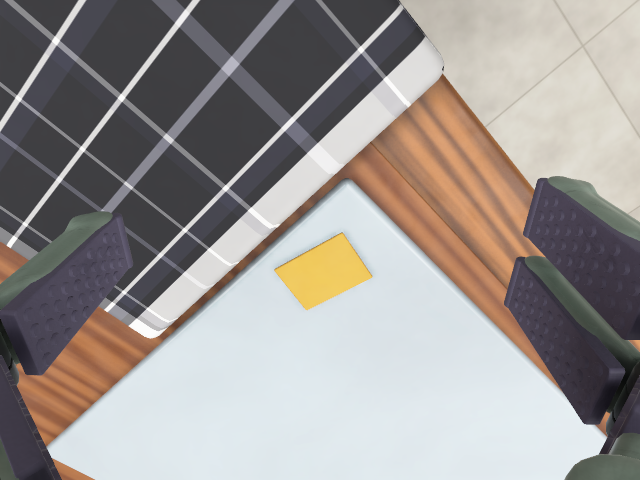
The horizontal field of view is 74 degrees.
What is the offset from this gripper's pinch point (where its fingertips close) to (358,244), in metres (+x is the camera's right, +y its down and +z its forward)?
(0.036, 0.004, 0.276)

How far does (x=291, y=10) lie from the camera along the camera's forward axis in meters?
0.300

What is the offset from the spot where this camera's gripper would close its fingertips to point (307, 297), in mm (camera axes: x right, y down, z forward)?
(-14, 59, 303)

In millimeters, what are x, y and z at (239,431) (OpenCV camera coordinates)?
(-103, 245, 538)

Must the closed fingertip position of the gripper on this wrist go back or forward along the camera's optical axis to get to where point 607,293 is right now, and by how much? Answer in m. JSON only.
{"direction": "back", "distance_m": 0.039}

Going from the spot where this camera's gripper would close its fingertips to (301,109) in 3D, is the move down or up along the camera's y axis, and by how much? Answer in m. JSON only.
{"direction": "up", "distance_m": 0.104}

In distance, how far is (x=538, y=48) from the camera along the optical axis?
1017 mm

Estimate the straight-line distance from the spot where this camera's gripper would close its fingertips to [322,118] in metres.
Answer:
0.228

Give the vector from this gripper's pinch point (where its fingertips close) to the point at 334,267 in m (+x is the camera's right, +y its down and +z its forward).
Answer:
(0.013, 0.027, 0.285)

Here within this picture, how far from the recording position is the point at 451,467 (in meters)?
0.569

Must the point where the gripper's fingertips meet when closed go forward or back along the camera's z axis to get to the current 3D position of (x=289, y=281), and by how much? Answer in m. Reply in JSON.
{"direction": "forward", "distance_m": 0.294}

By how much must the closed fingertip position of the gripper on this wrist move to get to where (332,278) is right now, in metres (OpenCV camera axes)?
(0.012, 0.038, 0.292)

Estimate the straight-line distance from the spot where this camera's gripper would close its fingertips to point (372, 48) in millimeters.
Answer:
233

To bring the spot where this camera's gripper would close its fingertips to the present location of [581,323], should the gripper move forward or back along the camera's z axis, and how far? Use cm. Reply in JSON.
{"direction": "back", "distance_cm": 2.7}

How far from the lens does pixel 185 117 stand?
0.337m

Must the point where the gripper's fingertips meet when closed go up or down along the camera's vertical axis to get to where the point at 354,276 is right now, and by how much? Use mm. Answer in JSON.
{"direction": "down", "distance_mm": 36}

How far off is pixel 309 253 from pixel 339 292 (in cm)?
5.5

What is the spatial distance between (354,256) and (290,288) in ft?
0.243

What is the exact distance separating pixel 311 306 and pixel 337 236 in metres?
0.087

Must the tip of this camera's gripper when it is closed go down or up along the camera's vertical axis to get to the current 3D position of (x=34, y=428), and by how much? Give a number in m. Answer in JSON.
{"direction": "down", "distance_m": 0.029}
